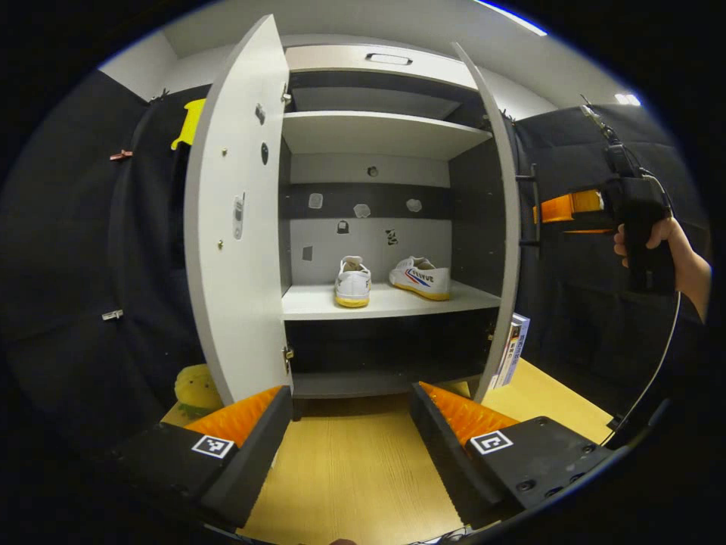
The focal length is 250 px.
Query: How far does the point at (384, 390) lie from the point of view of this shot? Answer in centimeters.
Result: About 43.3cm
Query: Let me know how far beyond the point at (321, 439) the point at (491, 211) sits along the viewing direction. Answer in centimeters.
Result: About 9.7cm
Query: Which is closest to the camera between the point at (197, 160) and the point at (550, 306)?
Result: The point at (197, 160)
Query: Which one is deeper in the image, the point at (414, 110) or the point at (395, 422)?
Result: The point at (414, 110)
